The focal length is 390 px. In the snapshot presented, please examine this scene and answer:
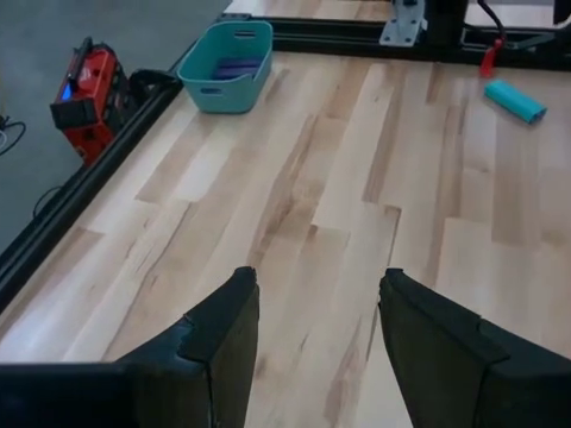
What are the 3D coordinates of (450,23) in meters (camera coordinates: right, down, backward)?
(0.225, -0.260, -0.524)

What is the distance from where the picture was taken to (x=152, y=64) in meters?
2.337

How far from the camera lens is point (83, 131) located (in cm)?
151.8

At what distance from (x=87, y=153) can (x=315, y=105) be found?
4.553 ft

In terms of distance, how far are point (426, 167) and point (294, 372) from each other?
0.883 feet

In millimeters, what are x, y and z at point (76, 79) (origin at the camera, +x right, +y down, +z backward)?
(-855, -553, -1570)

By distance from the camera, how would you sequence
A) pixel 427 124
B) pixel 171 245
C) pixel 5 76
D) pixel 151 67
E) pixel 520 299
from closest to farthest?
pixel 520 299
pixel 171 245
pixel 427 124
pixel 151 67
pixel 5 76

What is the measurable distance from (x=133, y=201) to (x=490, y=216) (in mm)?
398

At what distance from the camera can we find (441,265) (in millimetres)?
361

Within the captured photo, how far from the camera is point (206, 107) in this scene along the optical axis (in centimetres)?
54.4

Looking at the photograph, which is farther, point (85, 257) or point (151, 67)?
point (151, 67)

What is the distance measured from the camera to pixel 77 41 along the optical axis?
8.828ft

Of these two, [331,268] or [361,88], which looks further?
[361,88]

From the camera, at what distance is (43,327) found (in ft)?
1.225

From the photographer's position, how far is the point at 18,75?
250.3cm

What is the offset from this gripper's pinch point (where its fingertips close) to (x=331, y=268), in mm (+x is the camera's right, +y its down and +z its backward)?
(34, 32, -265)

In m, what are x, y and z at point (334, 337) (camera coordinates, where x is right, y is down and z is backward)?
(0.043, 0.107, -0.332)

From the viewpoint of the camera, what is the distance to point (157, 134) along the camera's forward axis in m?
0.539

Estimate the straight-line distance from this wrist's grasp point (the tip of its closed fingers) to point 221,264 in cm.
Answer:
29.5

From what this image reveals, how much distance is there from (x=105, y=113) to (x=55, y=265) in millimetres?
1323

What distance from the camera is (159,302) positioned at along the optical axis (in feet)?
1.230

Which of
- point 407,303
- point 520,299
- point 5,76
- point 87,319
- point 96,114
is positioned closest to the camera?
point 407,303

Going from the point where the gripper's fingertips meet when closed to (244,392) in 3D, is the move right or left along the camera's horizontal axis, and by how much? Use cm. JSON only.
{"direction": "left", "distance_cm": 1.9}

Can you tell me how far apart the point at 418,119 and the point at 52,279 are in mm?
466

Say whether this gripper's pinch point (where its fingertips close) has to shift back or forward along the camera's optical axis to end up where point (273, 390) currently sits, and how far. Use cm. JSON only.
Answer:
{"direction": "forward", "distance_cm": 20.2}

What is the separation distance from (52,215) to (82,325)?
0.149m

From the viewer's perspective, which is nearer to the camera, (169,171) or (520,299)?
(520,299)
